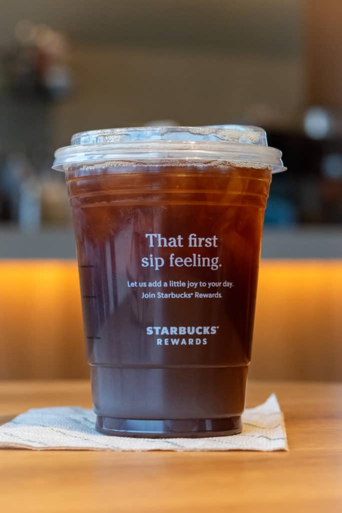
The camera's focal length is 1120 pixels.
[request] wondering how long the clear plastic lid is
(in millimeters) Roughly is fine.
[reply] Approximately 97 mm
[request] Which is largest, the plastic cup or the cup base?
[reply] The plastic cup
